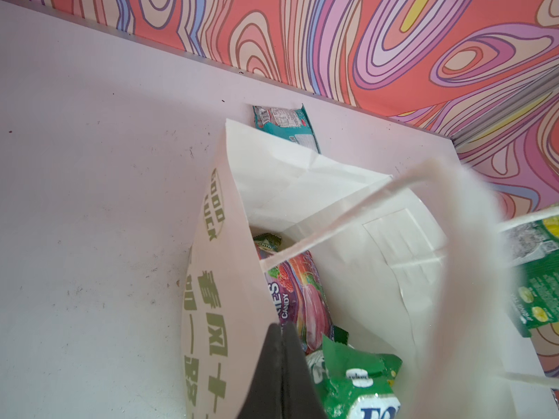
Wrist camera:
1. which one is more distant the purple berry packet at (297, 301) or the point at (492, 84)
point at (492, 84)
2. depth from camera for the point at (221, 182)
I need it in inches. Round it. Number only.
5
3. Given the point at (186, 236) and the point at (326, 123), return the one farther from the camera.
point at (326, 123)
